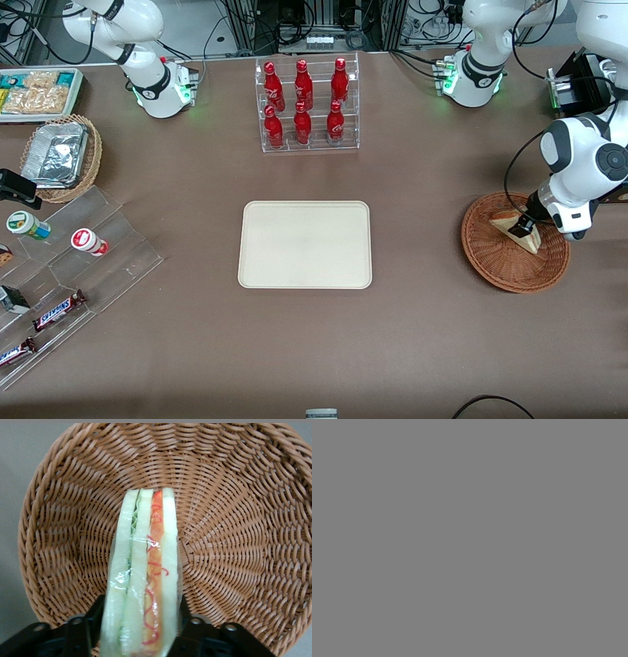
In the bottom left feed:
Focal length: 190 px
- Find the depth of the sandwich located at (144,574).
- ~13.5cm
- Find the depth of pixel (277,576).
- ~20.9cm
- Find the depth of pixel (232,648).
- ~9.5cm
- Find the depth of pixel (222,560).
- ~21.2cm
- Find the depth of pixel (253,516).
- ~20.4cm
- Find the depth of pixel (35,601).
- ~18.1cm
